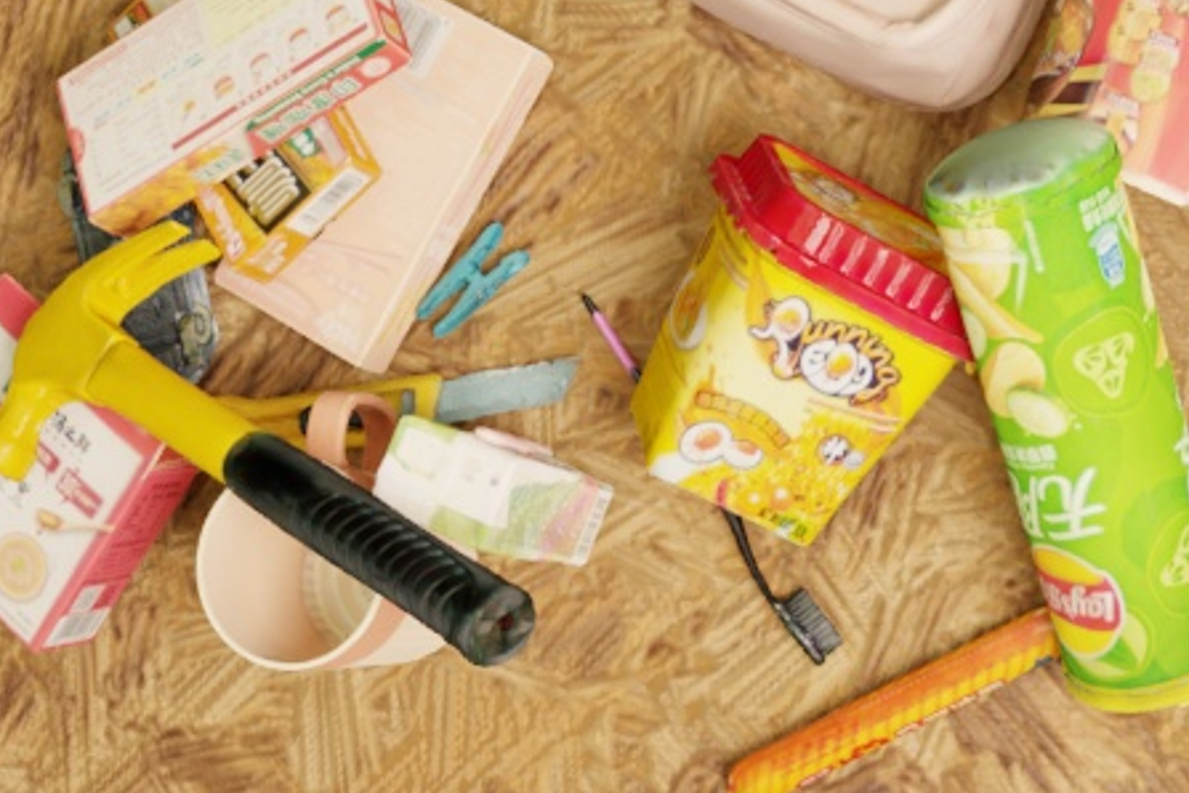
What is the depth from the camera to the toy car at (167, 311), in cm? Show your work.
Edge pixels: (62, 155), (201, 380)
Real size across the line of sight ≈ 11.8 cm
Apparent size = √((201 − 62)² + (380 − 155)²) = 264 px
Focal length ≈ 2440 px
Depth = focal length × real size / apparent size = 2440 × 11.8 / 264 = 109.1 cm
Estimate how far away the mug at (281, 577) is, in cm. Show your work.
Edge pixels: (323, 391), (323, 671)
Real size across the line of sight ≈ 11.6 cm
Apparent size = 671 − 391 = 280 px
Depth = focal length × real size / apparent size = 2440 × 11.6 / 280 = 101.1 cm
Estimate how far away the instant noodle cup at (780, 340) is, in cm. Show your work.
Edge pixels: (873, 189), (720, 508)
Real size across the line of sight ≈ 13.8 cm
Apparent size = √((873 − 720)² + (508 − 189)²) = 354 px
Depth = focal length × real size / apparent size = 2440 × 13.8 / 354 = 95.1 cm
